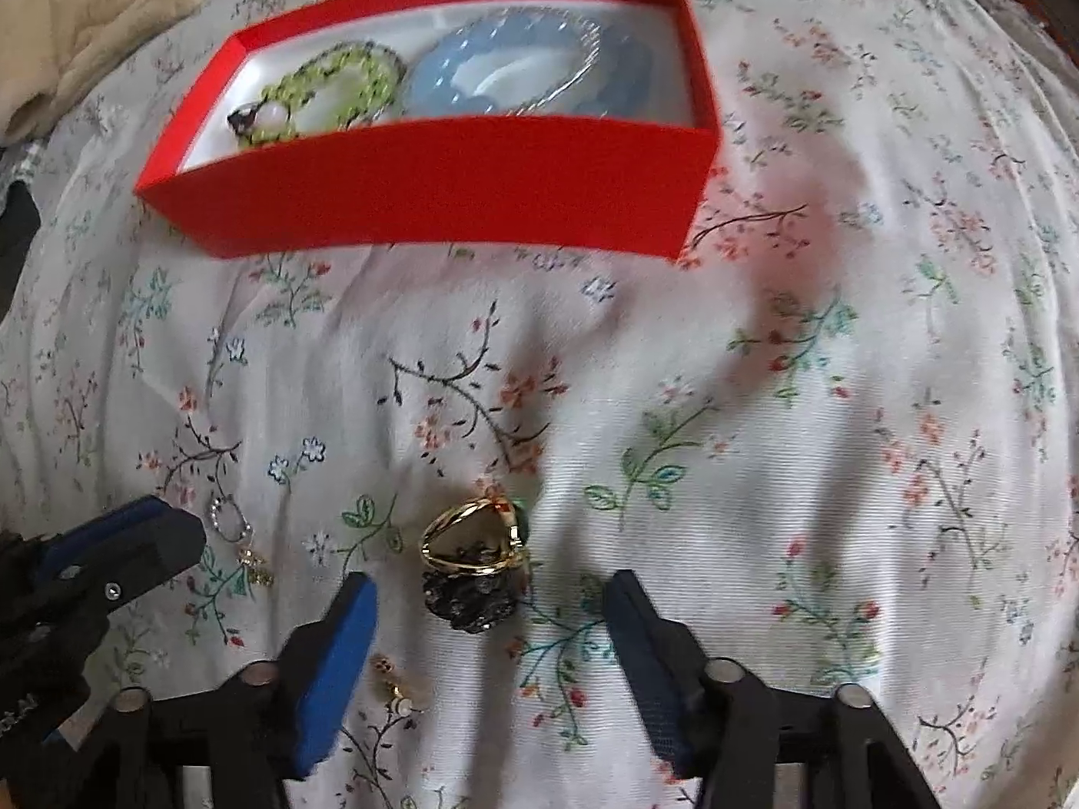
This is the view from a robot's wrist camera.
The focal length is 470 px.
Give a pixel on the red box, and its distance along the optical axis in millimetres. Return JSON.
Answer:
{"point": [444, 187], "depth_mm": 114}
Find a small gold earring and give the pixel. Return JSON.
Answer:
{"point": [398, 687]}
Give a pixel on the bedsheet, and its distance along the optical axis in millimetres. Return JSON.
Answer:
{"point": [835, 419], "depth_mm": 110}
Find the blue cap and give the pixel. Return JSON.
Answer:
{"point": null}
